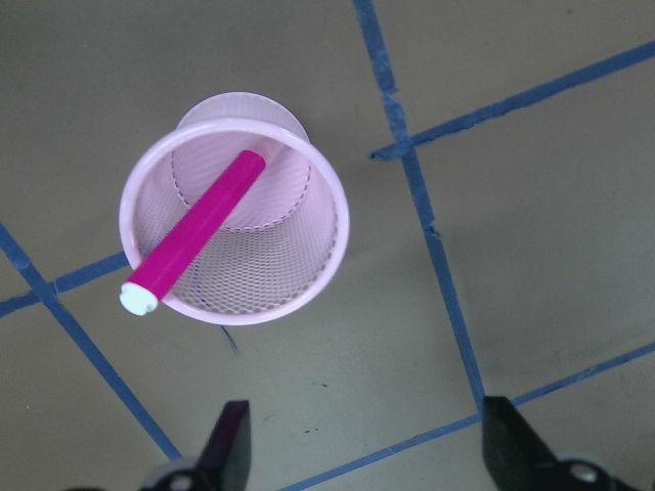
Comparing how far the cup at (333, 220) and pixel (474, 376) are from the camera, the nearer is the cup at (333, 220).
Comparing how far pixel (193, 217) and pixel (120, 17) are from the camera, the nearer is pixel (193, 217).
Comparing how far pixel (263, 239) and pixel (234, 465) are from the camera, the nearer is pixel (234, 465).
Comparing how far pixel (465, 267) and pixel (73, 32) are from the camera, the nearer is pixel (73, 32).
